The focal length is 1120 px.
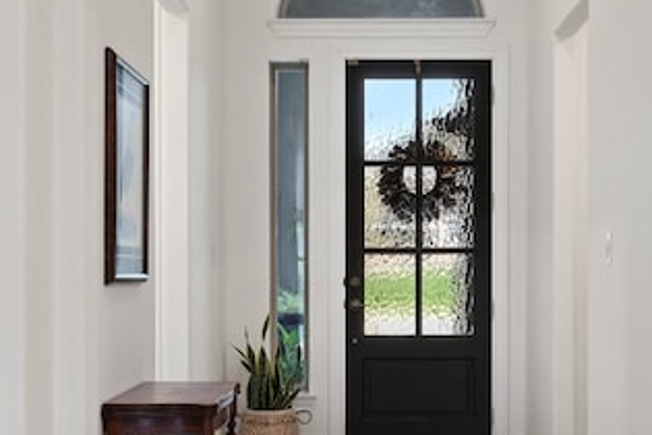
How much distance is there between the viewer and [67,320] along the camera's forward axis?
9.54ft

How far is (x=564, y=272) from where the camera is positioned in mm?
5528

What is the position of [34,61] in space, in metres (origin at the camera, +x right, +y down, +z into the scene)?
(-0.69, -0.37, 2.73)

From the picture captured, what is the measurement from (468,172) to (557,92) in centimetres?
107

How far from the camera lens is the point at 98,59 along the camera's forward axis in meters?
3.13

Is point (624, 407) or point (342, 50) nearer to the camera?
point (624, 407)

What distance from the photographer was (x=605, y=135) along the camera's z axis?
4378 mm

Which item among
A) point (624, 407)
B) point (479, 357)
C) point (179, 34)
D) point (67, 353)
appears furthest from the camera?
point (479, 357)

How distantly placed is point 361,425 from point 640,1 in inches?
134

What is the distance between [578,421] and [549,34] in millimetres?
1963

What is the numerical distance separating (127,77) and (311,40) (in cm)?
287

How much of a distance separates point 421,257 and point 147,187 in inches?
103

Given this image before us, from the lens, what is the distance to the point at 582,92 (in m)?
5.58

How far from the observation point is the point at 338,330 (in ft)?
21.1

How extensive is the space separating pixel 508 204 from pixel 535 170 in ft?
1.14

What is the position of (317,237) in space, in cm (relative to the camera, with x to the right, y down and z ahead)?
(-5, 11, 644)

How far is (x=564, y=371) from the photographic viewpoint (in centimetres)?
552

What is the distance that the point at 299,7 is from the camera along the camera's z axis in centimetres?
656

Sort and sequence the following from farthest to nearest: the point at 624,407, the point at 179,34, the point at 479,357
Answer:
the point at 479,357
the point at 179,34
the point at 624,407

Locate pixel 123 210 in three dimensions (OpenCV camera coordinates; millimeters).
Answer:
(-657, -22, 3680)

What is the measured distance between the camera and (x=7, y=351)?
263 cm

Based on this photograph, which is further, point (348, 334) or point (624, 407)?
point (348, 334)
